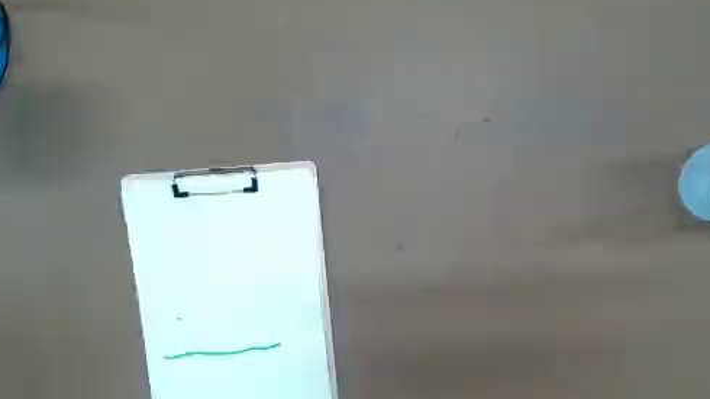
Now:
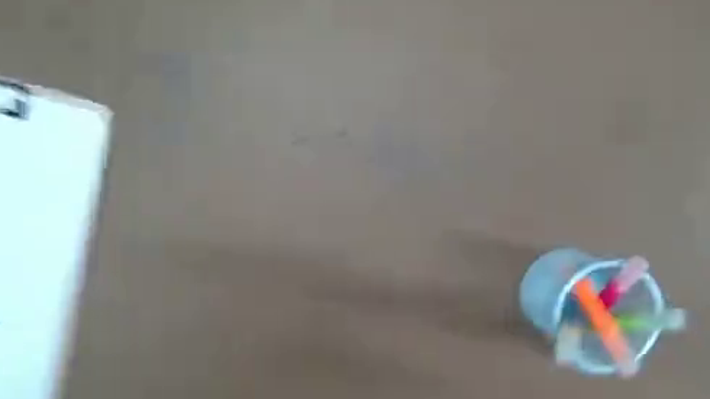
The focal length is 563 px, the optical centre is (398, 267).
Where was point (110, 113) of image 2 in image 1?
[313, 165]
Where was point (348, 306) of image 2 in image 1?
[535, 252]
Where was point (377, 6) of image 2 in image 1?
[483, 5]
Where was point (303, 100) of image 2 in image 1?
[449, 102]
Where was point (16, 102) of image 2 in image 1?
[252, 180]
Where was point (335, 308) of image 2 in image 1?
[524, 257]
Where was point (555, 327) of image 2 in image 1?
out of view
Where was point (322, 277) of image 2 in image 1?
[506, 236]
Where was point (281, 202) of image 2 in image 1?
[457, 187]
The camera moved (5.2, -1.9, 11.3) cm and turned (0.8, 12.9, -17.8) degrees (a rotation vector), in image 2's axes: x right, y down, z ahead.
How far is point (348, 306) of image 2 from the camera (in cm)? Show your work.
In image 1: (535, 252)
Lens distortion: small
Corrected for the turn = (535, 252) rotated by (-0.8, -12.9, 17.8) degrees = (405, 282)
Shift in x = 405 - 348 = 57 px
Pixels from centre = 405 - 398 = 7 px
Depth = (focal length × move right - pixels from centre × move ahead) / shift = (563 × 5.2 - 7 × 11.3) / 57 = (2927.6 - 79.1) / 57 = 2848.5 / 57 = 50.0 cm
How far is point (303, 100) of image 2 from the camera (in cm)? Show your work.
In image 1: (449, 102)
Lens distortion: small
Corrected for the turn = (449, 102) rotated by (-0.8, -12.9, 17.8) degrees = (370, 115)
Shift in x = 370 - 303 = 67 px
Pixels from centre = 370 - 398 = -28 px
Depth = (focal length × move right - pixels from centre × move ahead) / shift = (563 × 5.2 - (-28) × 11.3) / 67 = (2927.6 - (-316.4)) / 67 = 3244 / 67 = 48.4 cm
